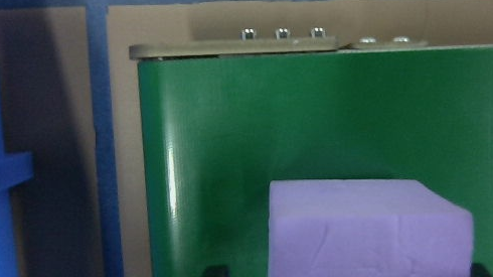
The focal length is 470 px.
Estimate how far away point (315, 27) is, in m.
0.251
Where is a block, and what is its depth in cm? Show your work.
Pixel: (369, 267)
Endpoints: (268, 268), (470, 268)
Apparent span = 470 - 268 = 202 px
Physical span ≈ 6.2 cm
Distance = focal length × physical span / apparent span = 470 × 6.2 / 202 = 14.4 cm
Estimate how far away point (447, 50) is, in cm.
19.1
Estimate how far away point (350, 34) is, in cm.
25.6
